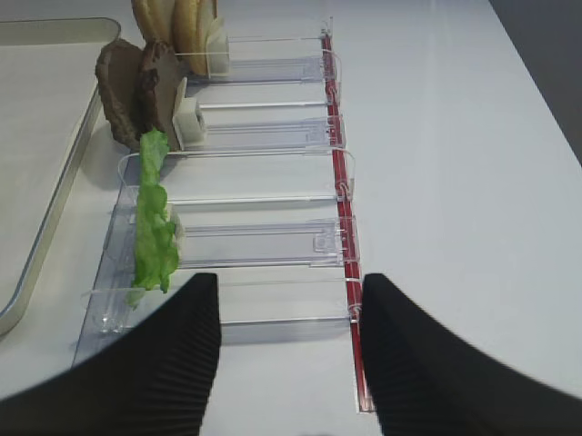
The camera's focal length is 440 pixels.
Point (50, 315) or the big lumpy green leaf at (154, 223), farther from camera? Answer: Point (50, 315) lies farther out.
